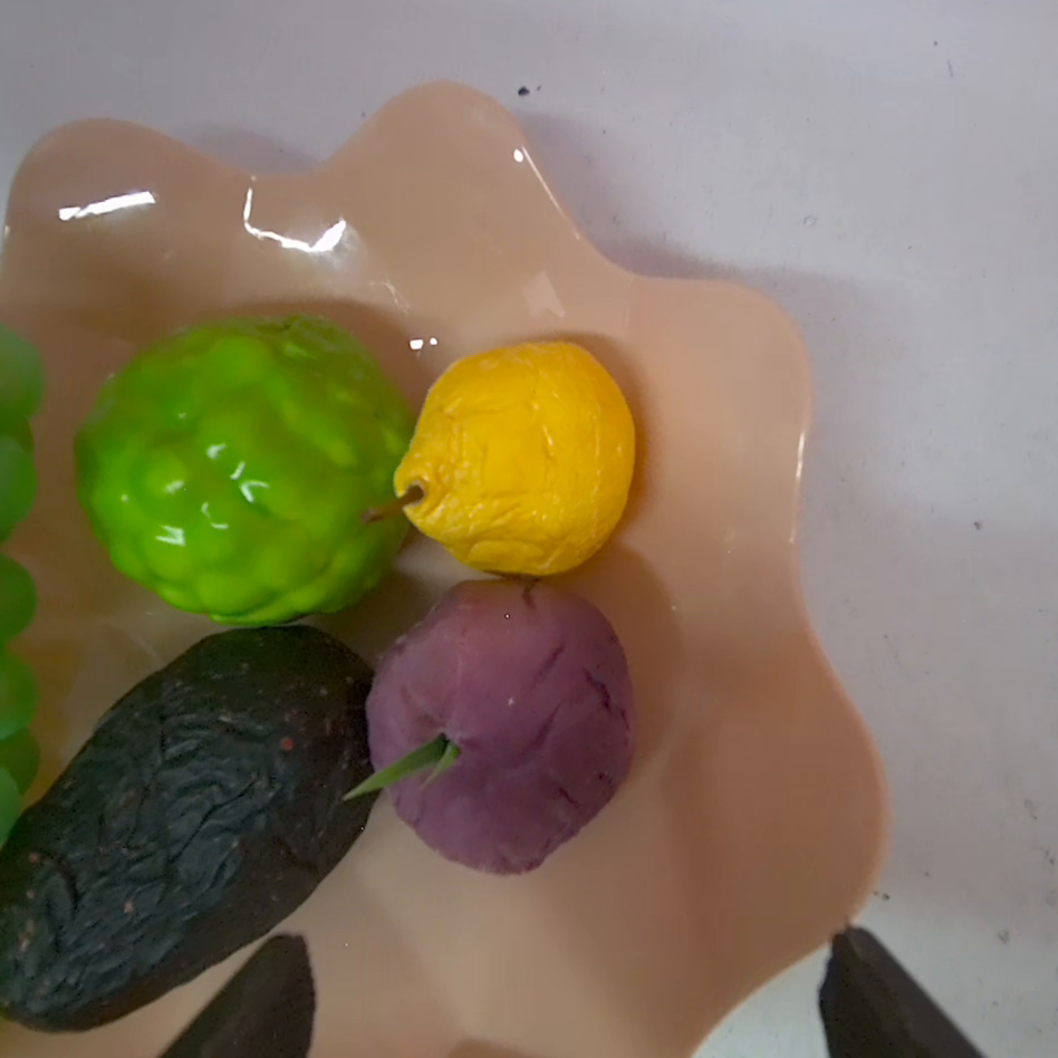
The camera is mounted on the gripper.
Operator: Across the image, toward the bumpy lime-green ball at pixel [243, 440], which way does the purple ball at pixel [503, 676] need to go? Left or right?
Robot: Left.
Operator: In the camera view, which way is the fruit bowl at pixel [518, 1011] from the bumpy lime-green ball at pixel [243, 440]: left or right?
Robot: Right.
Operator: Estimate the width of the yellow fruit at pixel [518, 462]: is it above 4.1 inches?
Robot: No.
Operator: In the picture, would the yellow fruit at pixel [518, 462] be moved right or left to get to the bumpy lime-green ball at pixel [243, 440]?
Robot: Left.
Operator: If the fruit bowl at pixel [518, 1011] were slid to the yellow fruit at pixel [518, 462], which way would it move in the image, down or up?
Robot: Up.
